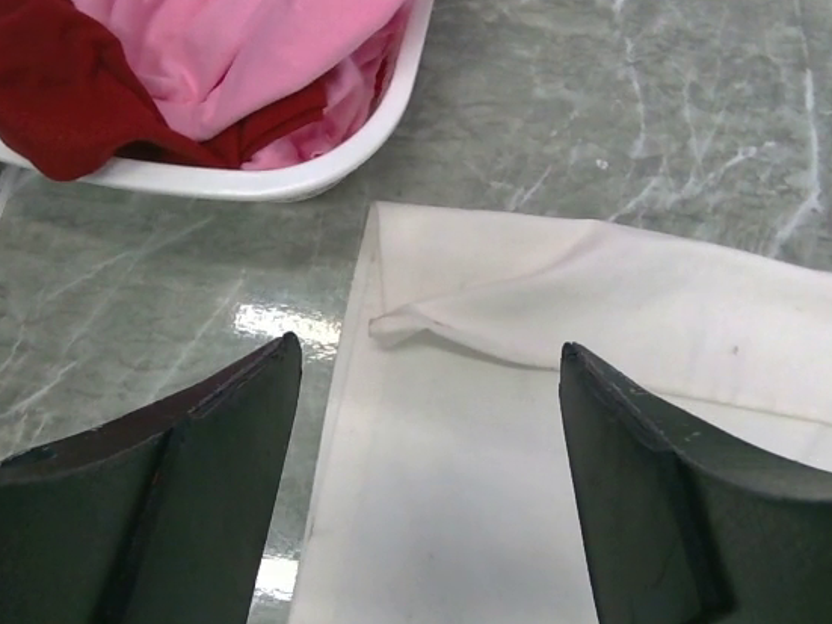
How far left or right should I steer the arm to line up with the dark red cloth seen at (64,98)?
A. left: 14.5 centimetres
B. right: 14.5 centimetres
A
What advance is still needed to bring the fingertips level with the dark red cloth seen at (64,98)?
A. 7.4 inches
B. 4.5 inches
B
